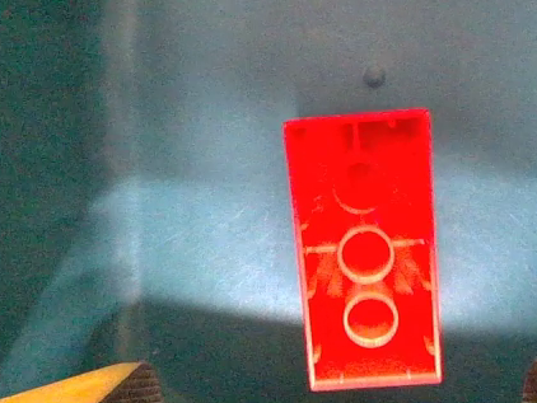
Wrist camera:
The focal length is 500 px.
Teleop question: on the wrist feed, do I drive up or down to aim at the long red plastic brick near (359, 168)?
Up.
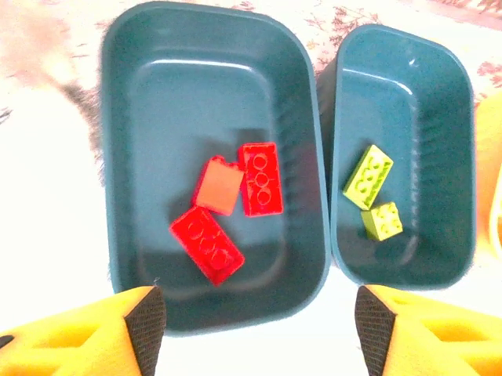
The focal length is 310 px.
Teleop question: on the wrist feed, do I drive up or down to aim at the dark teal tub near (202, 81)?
Up.
